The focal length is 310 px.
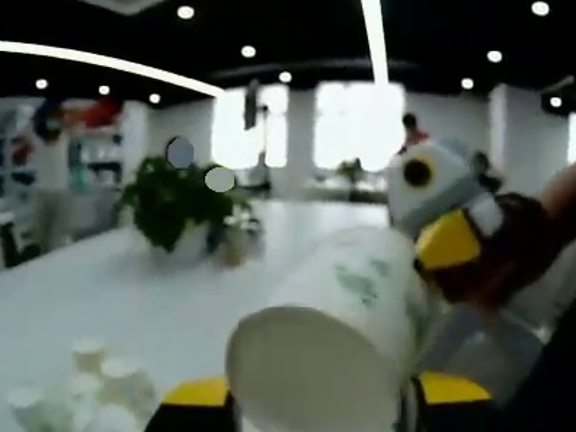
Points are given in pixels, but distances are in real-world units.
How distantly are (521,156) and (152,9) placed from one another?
553.9 centimetres

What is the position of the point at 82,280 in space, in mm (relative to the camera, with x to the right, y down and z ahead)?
(-568, 157, 699)

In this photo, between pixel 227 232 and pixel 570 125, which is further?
pixel 570 125

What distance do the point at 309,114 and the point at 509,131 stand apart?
3432mm

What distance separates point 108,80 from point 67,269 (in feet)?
17.766

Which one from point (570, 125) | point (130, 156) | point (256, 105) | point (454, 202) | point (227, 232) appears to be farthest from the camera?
point (130, 156)

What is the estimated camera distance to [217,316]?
553mm

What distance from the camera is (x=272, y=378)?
0.276 feet

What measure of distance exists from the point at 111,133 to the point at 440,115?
5.819 meters

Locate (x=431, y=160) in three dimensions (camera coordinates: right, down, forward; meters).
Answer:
(0.113, -0.046, 0.227)

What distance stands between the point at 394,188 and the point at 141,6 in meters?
3.080

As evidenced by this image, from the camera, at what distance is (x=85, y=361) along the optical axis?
0.282m

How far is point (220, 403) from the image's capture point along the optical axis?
8.4 centimetres

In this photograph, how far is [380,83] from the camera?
481.5 cm

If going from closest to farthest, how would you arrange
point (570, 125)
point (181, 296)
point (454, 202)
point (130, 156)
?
point (454, 202)
point (181, 296)
point (570, 125)
point (130, 156)

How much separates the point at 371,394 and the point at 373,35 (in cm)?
368.5

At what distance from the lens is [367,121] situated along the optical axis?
502.9 cm

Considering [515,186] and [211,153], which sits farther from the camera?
[211,153]

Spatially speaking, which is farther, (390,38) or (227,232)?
(390,38)

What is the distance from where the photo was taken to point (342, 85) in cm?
508.9

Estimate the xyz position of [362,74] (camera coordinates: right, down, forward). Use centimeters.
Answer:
(125.5, -250.6, 494.9)

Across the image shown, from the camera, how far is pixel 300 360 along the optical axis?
8.0cm

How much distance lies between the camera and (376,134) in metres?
5.004
